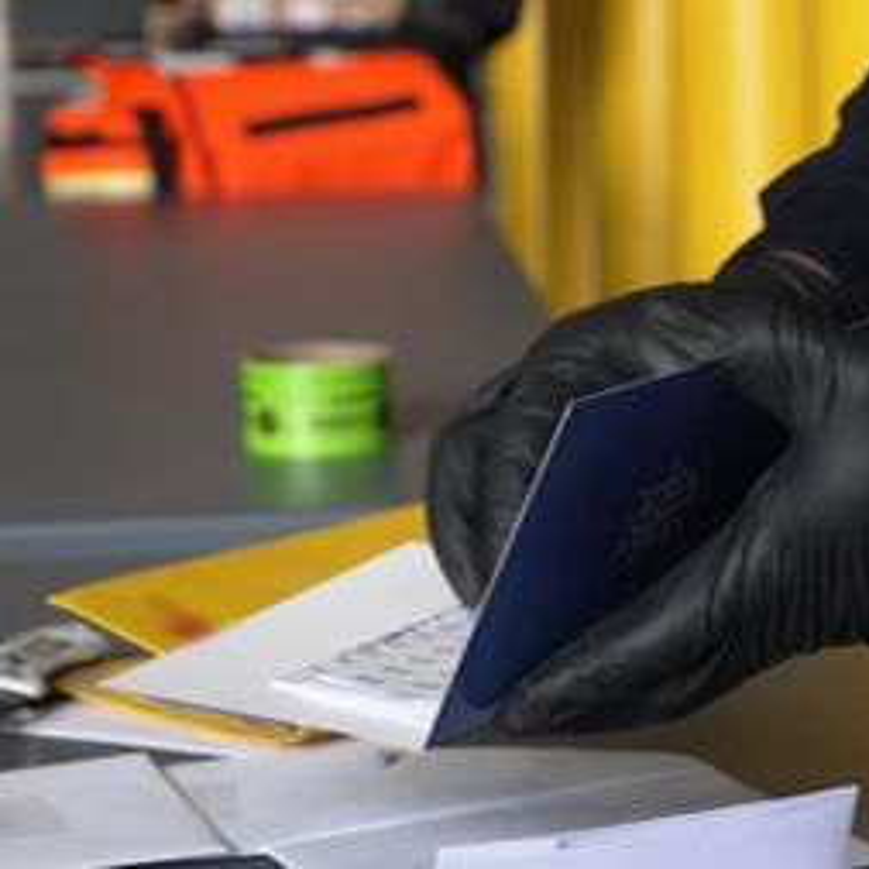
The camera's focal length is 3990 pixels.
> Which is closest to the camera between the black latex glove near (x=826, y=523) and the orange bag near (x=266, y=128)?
the black latex glove
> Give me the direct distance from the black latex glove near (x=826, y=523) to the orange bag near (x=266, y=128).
approximately 1.43 m
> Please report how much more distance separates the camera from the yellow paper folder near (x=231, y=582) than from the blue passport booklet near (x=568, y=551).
approximately 0.28 m
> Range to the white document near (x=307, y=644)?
approximately 1.34 m
